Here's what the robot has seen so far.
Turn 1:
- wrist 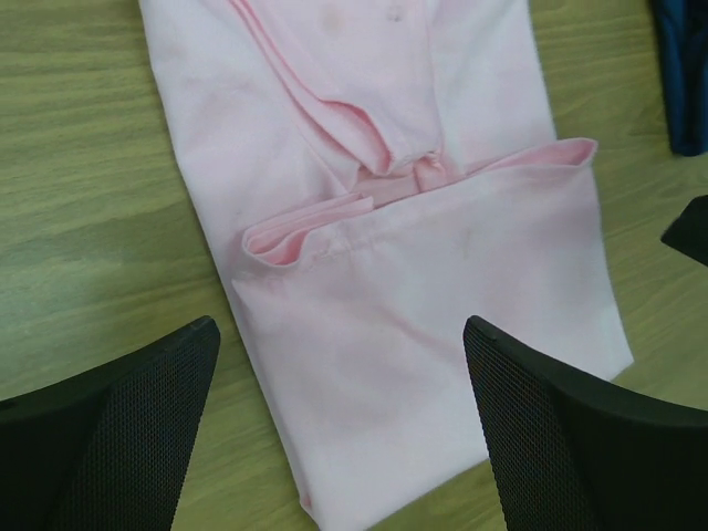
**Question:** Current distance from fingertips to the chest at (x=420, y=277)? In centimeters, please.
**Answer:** 13.0 centimetres

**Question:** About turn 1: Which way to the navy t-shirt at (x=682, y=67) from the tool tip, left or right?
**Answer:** right

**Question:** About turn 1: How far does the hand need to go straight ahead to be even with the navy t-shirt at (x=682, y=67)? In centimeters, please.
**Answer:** 28.0 centimetres

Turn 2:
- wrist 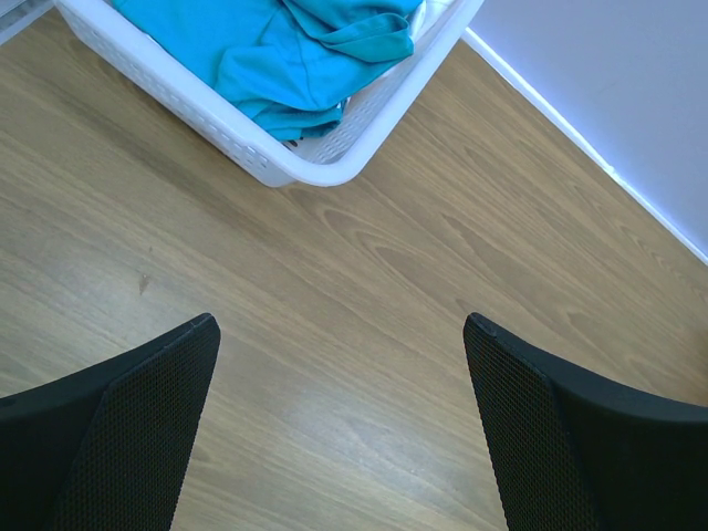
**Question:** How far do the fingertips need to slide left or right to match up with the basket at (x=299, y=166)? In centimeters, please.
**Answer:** left: 2.8 centimetres

